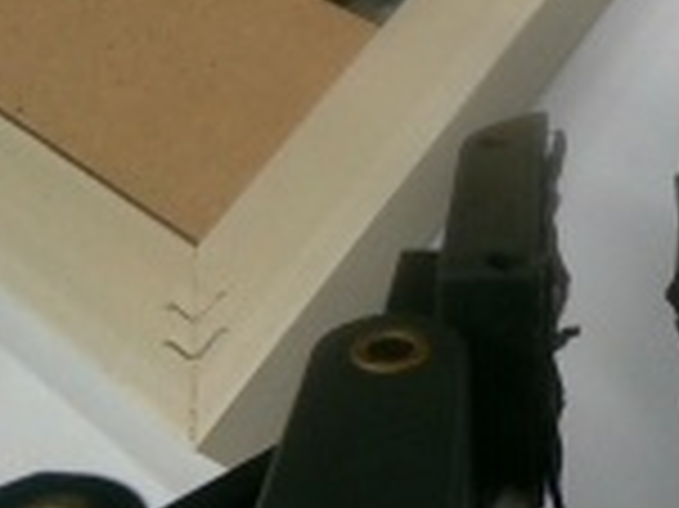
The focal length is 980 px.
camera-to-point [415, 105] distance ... 0.15 m
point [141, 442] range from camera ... 0.17 m
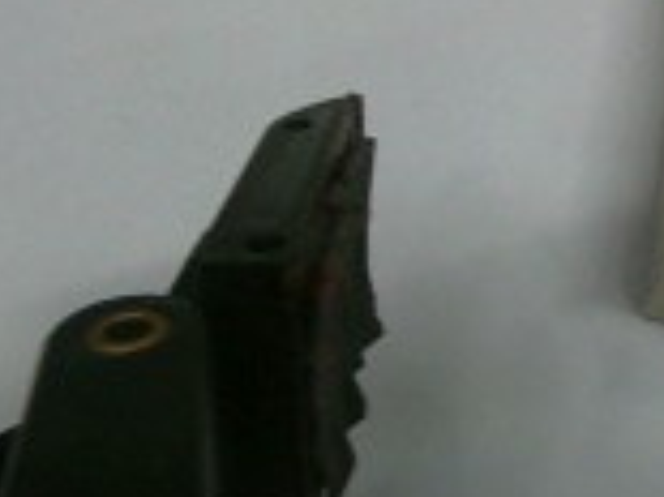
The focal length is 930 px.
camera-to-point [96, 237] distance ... 0.16 m
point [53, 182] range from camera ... 0.16 m
